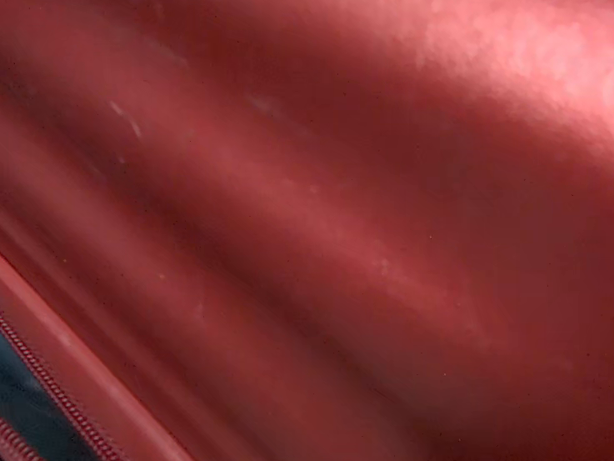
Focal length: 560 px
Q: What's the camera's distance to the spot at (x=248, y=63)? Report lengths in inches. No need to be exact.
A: About 3 inches
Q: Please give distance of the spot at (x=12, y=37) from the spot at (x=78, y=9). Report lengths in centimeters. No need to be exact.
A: About 2 centimeters
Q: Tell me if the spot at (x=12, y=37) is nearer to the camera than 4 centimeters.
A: No
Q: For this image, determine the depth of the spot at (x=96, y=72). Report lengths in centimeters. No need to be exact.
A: About 9 centimeters
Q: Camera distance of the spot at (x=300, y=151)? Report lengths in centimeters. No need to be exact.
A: About 7 centimeters
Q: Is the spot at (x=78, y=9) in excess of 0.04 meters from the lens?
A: Yes
